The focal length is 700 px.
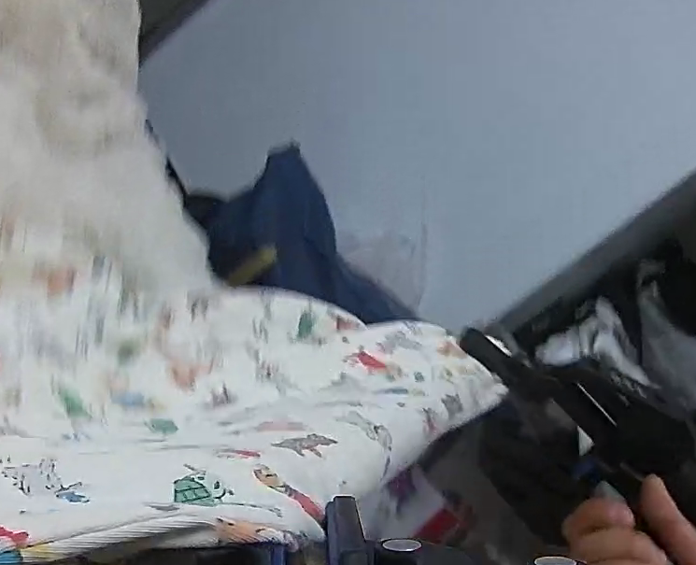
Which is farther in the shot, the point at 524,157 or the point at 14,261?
the point at 524,157

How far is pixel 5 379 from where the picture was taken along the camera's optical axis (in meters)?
0.261

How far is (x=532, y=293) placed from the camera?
121.0 cm

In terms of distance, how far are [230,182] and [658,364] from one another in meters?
1.358

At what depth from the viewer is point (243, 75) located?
2.167m

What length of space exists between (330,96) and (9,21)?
1.595 m

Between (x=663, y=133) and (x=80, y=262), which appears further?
(x=663, y=133)

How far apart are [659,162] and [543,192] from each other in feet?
1.046

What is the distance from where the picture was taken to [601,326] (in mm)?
1292

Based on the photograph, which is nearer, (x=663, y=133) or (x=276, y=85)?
(x=663, y=133)

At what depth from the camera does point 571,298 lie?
4.505 feet

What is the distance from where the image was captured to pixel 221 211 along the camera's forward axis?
1.497 meters

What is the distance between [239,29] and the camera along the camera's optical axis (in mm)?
2204

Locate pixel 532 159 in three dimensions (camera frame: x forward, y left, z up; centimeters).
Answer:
(178.1, -48.4, 32.8)

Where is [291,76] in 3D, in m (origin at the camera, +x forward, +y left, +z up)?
(2.096, 0.166, 0.638)

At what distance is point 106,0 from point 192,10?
183.4cm

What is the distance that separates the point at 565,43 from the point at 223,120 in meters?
1.065

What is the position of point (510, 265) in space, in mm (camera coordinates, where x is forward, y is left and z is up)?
(1760, -414, 47)

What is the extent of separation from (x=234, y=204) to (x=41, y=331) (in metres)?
1.195

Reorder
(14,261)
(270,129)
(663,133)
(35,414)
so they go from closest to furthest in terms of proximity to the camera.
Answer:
(35,414), (14,261), (663,133), (270,129)

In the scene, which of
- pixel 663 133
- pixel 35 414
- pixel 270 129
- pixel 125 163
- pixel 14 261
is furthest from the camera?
pixel 270 129

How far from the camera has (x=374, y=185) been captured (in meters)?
1.931

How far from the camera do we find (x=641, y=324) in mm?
1330
